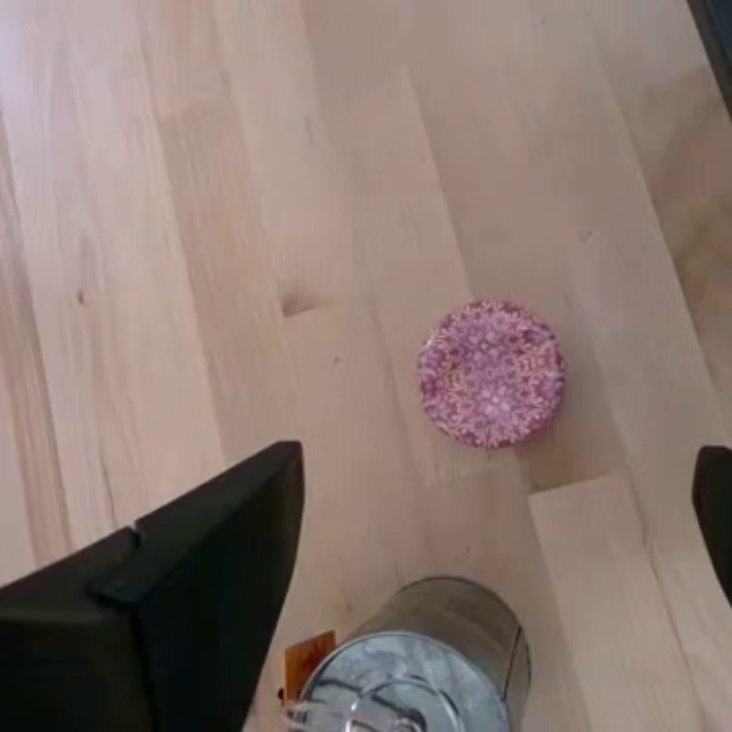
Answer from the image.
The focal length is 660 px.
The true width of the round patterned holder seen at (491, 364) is 6.0 cm.
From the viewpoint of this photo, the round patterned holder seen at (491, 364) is 27.3 cm away.
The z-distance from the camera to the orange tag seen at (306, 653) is 23.8 cm.
